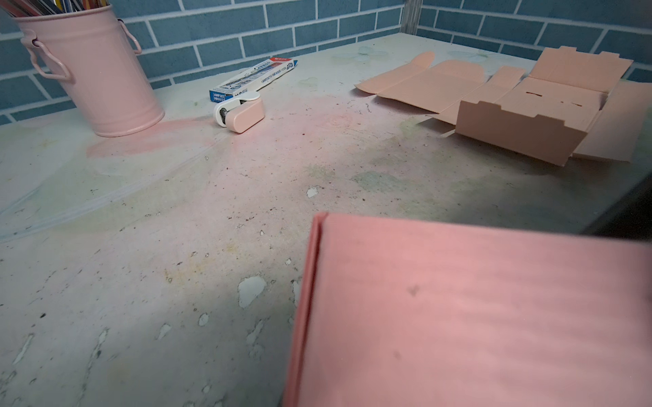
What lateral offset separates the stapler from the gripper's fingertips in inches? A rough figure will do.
4 inches left
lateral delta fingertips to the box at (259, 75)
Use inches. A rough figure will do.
4 inches left
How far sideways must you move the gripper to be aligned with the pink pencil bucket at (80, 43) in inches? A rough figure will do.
10 inches left
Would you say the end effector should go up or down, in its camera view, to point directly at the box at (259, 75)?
Up
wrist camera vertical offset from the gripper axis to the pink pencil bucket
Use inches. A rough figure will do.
5 inches up
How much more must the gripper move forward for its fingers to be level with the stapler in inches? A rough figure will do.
10 inches
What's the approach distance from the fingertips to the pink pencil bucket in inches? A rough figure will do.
10 inches
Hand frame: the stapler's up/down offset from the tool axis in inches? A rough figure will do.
3 inches up
